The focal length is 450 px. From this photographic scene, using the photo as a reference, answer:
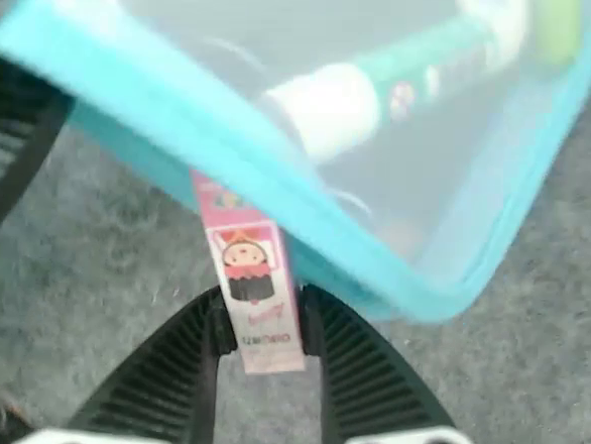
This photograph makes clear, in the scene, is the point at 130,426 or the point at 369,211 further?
the point at 369,211

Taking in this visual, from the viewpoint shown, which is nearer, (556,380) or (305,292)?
(305,292)

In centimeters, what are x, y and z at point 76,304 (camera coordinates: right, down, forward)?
(-11.0, 4.1, 23.1)

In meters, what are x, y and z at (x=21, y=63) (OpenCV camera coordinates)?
(-0.061, -0.035, 0.102)

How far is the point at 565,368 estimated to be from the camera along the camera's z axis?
0.246 meters

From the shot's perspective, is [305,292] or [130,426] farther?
[305,292]

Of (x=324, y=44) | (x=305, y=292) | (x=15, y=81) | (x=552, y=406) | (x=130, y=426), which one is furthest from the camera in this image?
(x=552, y=406)

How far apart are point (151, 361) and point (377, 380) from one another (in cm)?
4.8

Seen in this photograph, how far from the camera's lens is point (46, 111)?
0.106 meters

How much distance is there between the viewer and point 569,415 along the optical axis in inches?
10.06

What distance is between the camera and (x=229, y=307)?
0.396 feet

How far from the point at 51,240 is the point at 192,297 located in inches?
2.80

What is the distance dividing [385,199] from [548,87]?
3.23 inches

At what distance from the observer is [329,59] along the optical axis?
0.631 ft

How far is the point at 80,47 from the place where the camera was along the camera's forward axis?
0.101 metres

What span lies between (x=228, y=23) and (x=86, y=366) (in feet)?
0.613

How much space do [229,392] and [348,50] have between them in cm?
18.4

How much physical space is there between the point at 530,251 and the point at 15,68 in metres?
0.223

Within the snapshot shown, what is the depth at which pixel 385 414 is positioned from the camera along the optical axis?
8.6cm

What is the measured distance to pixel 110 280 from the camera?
0.227 meters

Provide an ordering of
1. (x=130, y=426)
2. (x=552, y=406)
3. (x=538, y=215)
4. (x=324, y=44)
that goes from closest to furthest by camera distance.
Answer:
1. (x=130, y=426)
2. (x=324, y=44)
3. (x=538, y=215)
4. (x=552, y=406)

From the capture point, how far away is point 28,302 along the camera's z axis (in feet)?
0.758

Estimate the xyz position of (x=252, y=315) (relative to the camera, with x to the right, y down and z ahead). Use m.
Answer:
(-0.011, 0.025, 0.122)
